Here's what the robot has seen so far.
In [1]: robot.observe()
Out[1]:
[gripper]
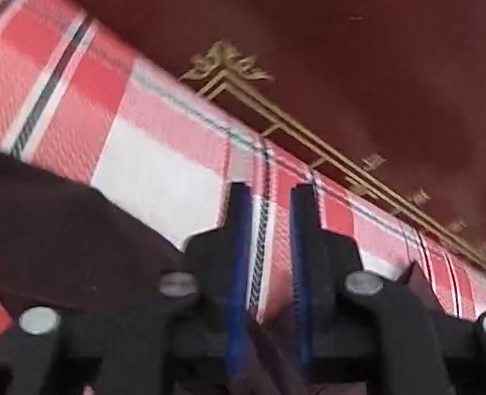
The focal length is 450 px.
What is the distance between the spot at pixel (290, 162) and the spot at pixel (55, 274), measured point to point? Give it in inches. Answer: 7.6
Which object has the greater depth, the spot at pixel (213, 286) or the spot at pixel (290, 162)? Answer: spot at pixel (290, 162)
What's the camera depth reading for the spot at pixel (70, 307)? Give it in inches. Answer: 7.0
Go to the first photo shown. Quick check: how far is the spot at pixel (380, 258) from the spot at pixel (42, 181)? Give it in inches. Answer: 10.1
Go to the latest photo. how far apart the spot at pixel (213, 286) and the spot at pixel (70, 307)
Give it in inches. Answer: 4.6
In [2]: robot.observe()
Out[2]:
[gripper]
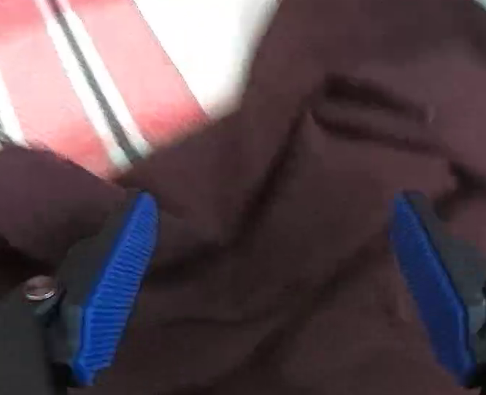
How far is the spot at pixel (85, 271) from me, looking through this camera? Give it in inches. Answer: 3.4
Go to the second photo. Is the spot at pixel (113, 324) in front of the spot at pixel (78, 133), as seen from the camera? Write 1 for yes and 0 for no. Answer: 1
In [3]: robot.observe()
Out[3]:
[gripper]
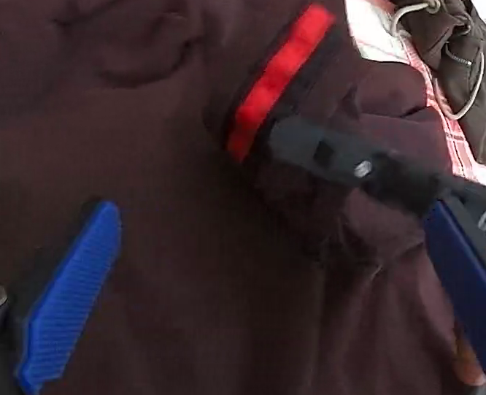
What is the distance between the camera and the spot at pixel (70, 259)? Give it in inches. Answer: 3.6
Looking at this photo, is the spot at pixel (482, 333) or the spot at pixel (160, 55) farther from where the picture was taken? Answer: spot at pixel (160, 55)
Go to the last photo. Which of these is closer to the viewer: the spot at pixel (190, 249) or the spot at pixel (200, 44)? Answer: spot at pixel (190, 249)
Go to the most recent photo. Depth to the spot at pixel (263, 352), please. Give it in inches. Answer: 7.3
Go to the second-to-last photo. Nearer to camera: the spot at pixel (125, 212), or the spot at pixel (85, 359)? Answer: spot at pixel (85, 359)
